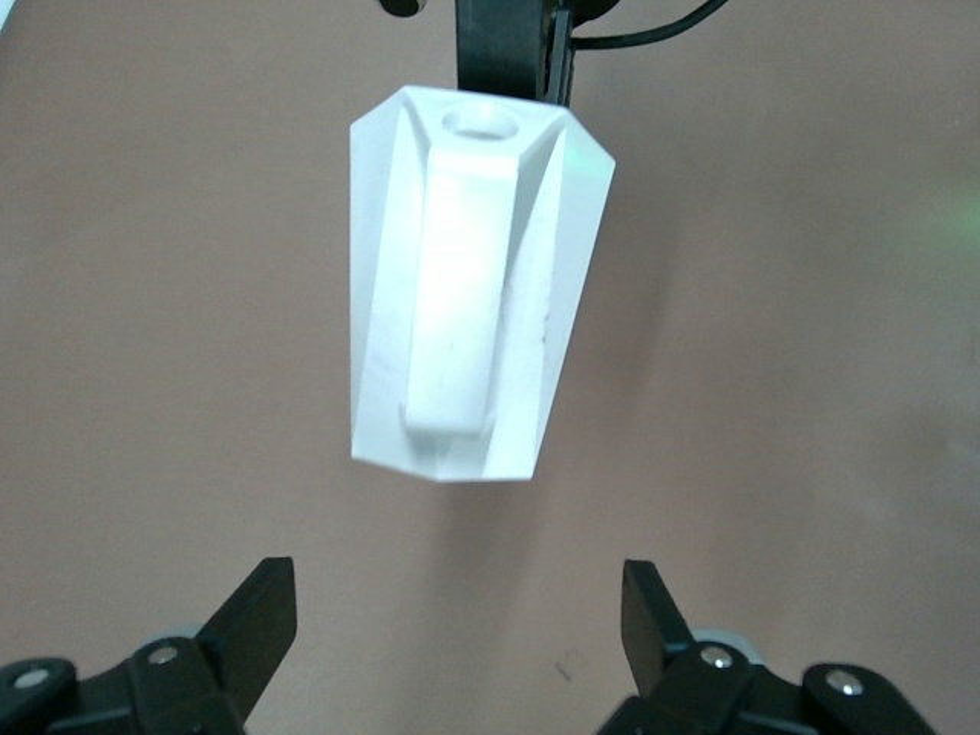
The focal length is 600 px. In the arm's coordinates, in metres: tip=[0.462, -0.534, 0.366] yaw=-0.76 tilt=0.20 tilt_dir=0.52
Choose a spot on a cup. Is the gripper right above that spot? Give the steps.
Cup: pixel (466, 293)
Spot straight below the gripper: (461, 488)
Gap right in the image ≈ 0.003 m
Gap up in the image ≈ 0.083 m
Image right, in the arm's axes = (cos(yaw), sin(yaw)) = (cos(-0.76), sin(-0.76)) = (0.725, -0.689)
Image up, in the arm's axes = (-sin(yaw), cos(yaw)) = (0.689, 0.725)
Move = gap right × image right + gap up × image up = 0.003 × (0.725, -0.689) + 0.083 × (0.689, 0.725) = (0.059, 0.058) m
New position = tip + move = (0.462, -0.534) + (0.059, 0.058) = (0.521, -0.476) m
Distance to move = √(0.059² + 0.058²) = 0.083 m
Lined up (within 0.02 m)? 0.083 ≥ 0.02, so no
